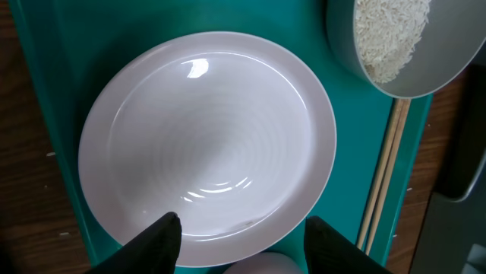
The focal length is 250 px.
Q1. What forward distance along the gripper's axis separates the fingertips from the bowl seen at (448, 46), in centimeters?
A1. ~12.3 centimeters.

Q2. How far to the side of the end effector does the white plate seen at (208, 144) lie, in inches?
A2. Left 1.0 inches.

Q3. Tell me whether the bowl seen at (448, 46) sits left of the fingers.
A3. Nope.

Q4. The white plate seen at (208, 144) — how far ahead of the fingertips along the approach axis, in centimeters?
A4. ~9.7 centimeters.

